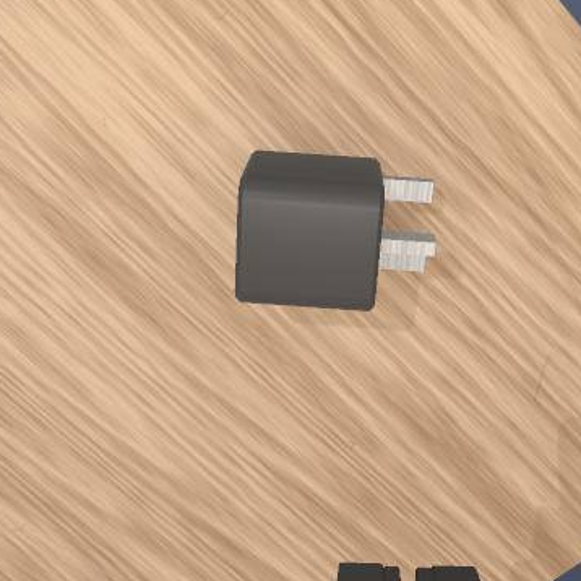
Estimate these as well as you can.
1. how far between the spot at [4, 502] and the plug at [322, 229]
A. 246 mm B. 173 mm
B. 173 mm
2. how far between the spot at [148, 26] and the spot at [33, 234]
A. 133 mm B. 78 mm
B. 78 mm
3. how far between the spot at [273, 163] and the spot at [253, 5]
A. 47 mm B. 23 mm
A. 47 mm
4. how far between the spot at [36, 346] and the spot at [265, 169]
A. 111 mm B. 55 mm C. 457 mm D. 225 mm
A. 111 mm
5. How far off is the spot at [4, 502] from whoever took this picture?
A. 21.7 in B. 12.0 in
B. 12.0 in
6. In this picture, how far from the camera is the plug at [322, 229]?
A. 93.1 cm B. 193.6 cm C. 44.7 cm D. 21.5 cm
D. 21.5 cm
